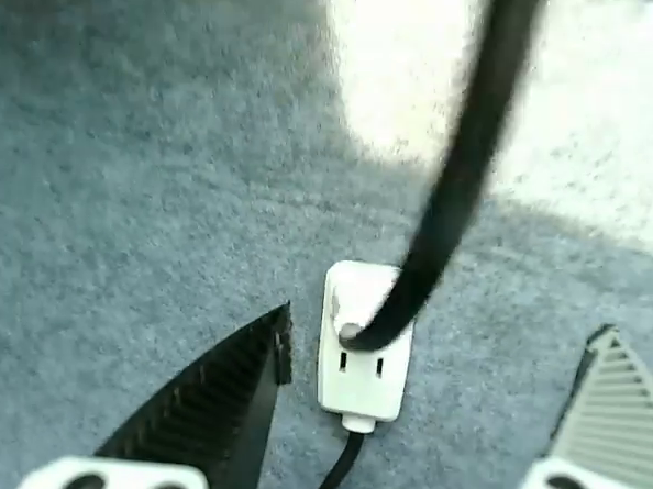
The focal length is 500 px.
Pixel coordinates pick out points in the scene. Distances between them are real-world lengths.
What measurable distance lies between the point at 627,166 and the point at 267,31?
4.84 inches

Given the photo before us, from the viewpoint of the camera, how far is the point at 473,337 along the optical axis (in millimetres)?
167

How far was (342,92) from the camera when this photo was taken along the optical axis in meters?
0.168

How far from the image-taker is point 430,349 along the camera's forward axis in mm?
171

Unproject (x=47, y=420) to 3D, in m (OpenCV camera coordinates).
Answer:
(-0.120, 0.076, 0.212)

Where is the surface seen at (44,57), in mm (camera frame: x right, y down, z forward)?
(-109, -73, 193)

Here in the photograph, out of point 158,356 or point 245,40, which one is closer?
point 245,40

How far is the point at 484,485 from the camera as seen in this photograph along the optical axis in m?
0.172

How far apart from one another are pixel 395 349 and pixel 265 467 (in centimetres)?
7.8

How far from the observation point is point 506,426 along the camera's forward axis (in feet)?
0.551

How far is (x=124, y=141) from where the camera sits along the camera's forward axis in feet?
0.621

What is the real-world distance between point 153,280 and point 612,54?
0.569 ft

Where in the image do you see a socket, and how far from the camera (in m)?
(364, 366), 0.158 m

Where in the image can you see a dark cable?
(465, 165)

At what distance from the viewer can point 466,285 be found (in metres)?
0.166

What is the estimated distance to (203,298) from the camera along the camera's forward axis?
18.9cm

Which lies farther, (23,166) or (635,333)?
(23,166)

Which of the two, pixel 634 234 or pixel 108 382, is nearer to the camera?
pixel 634 234

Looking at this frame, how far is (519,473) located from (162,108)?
7.07 inches
